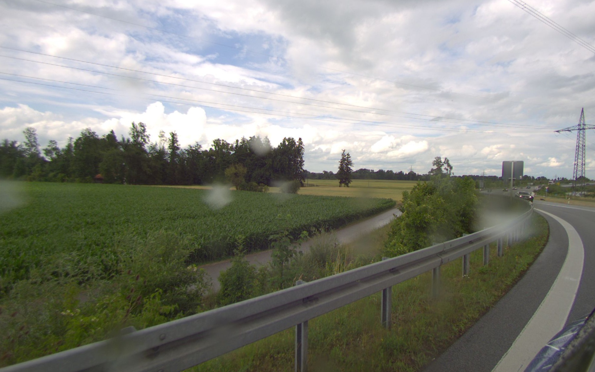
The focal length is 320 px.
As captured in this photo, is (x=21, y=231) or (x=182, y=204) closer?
(x=21, y=231)

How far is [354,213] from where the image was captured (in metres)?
40.9

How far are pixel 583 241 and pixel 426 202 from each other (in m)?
4.40

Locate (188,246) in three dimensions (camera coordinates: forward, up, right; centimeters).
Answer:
(2079, -375, -706)

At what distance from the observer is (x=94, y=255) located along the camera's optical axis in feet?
58.9

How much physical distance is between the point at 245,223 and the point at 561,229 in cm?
2297

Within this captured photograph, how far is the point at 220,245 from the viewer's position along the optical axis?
920 inches

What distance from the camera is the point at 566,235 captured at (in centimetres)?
1009

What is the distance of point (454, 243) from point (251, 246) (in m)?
17.6

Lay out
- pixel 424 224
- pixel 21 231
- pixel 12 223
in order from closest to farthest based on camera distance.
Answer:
pixel 424 224 → pixel 21 231 → pixel 12 223

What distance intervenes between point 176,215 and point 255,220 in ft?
32.0

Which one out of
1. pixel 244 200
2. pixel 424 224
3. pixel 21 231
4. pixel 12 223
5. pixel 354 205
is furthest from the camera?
pixel 244 200

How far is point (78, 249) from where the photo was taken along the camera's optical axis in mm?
19301

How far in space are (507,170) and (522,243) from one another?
7899 mm

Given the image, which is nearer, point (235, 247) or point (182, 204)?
point (235, 247)

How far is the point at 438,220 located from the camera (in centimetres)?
1107

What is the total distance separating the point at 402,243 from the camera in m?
11.4

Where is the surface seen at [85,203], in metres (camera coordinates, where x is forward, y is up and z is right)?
(45.86, -2.41, -30.23)

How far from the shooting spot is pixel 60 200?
47594 millimetres

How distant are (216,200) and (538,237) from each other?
49831 mm

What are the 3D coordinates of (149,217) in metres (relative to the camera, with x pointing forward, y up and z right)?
(32.67, -3.06, -15.03)

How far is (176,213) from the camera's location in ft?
118

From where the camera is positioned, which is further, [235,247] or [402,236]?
[235,247]
